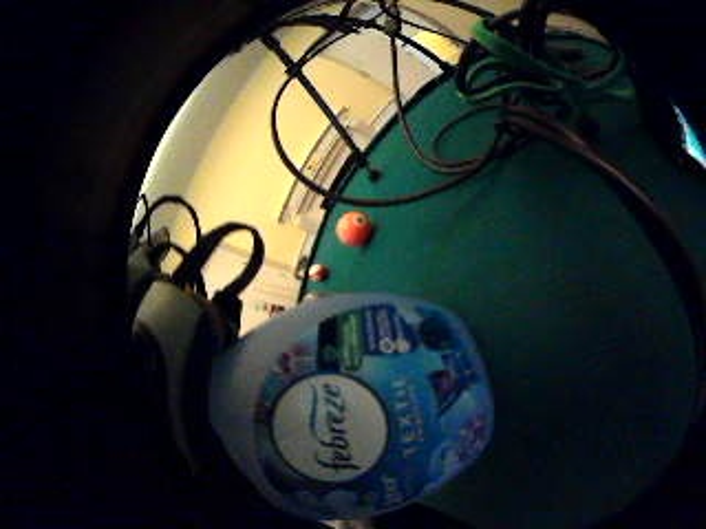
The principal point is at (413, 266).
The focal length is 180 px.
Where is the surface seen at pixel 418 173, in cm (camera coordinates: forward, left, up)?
(23.9, -0.6, 13.5)

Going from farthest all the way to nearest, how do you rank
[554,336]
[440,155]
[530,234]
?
1. [440,155]
2. [530,234]
3. [554,336]

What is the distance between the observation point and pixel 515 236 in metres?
0.104

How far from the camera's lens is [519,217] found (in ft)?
0.342

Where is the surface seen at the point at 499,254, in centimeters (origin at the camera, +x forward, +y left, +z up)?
(11.0, -5.6, 0.8)

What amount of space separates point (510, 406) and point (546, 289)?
0.069 meters

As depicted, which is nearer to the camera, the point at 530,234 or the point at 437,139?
the point at 530,234

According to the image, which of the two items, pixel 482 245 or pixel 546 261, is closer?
pixel 546 261

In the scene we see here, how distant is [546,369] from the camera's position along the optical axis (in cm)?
6.6

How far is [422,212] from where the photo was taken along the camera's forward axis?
19.3 centimetres

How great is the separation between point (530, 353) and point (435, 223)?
136 millimetres

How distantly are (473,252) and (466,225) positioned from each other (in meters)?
0.025

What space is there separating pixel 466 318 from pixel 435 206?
0.383 ft

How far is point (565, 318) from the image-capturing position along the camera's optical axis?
0.067 metres

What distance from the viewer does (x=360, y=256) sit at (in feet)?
0.955

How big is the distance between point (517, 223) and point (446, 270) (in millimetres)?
65

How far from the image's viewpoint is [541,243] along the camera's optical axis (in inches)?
3.50

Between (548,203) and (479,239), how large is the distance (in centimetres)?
5.6

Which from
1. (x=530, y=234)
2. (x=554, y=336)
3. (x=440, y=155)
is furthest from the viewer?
(x=440, y=155)

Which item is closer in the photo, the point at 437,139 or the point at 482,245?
the point at 482,245

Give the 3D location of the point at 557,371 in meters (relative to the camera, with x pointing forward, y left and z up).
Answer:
(0.060, -0.071, -0.052)

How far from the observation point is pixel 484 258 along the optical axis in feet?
0.388

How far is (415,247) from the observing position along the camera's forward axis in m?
0.183
